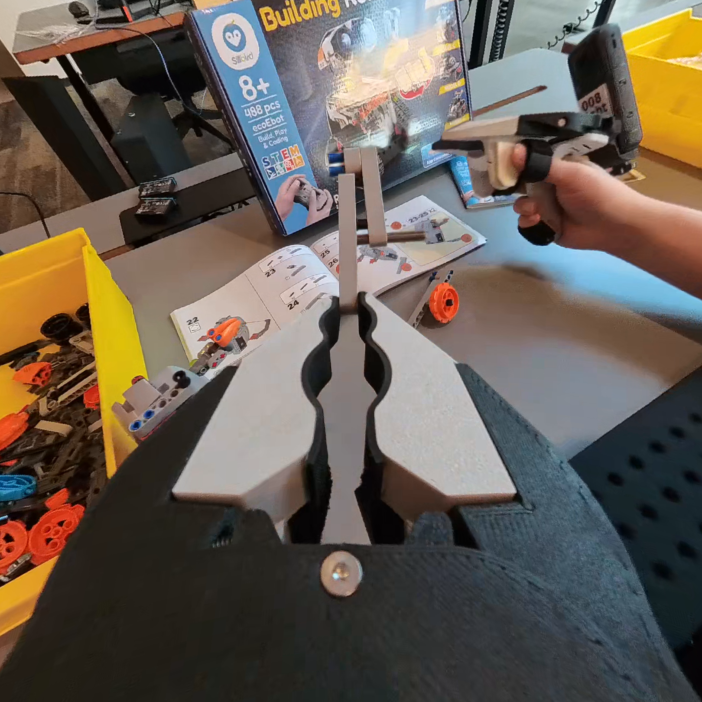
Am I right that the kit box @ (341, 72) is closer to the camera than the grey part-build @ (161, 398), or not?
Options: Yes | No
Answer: No
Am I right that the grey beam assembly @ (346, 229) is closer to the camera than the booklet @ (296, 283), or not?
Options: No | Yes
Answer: Yes
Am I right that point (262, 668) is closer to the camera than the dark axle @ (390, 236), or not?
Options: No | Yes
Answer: Yes
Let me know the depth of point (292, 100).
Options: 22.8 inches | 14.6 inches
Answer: 14.6 inches
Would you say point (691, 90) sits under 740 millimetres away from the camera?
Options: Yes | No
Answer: Yes
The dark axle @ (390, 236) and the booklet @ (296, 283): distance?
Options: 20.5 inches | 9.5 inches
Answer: 9.5 inches
